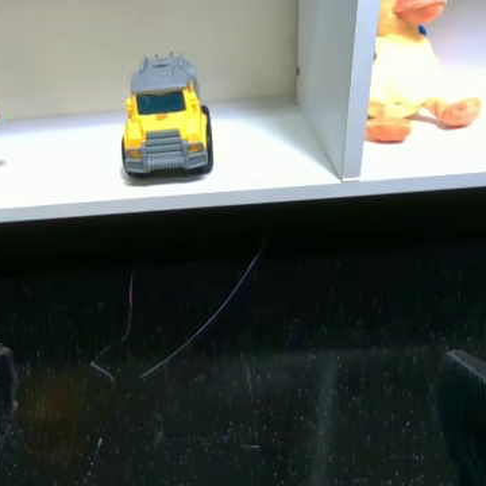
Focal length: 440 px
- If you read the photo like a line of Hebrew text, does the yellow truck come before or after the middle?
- after
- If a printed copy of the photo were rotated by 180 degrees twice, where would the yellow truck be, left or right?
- left
